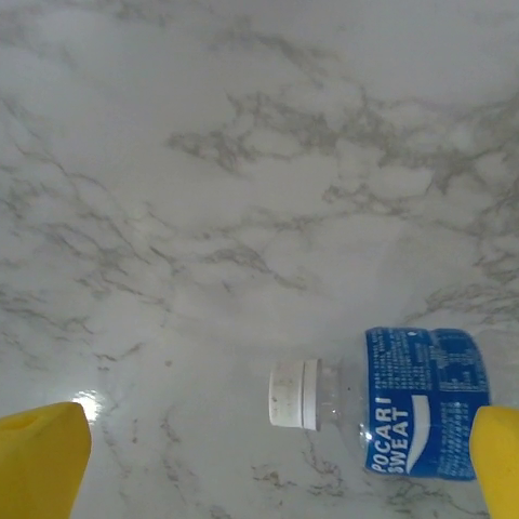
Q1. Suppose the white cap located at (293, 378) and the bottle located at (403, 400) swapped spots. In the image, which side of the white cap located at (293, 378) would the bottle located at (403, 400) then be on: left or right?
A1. Left

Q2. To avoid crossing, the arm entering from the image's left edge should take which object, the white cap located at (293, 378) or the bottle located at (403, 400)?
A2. The white cap

